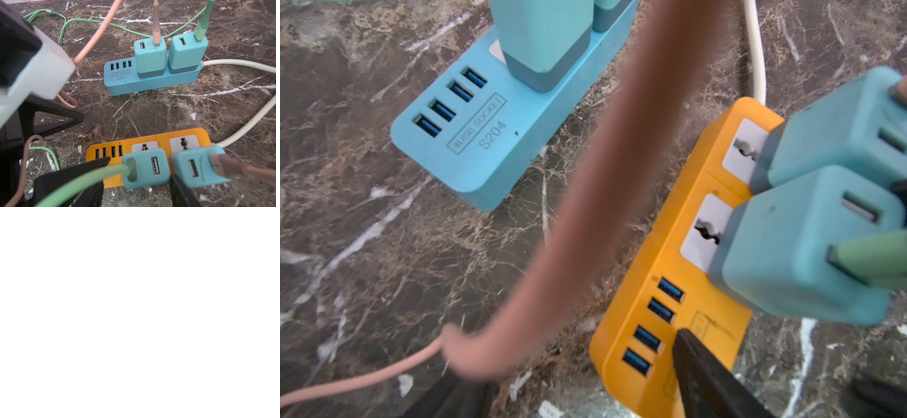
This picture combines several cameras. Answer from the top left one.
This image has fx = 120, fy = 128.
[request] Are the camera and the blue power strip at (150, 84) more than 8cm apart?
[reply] Yes
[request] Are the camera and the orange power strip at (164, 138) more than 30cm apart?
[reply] No
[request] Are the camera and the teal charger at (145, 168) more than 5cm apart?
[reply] Yes
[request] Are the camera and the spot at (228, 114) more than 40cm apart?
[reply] No
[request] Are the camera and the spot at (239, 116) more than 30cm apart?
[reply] No
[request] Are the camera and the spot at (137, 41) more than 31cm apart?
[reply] No
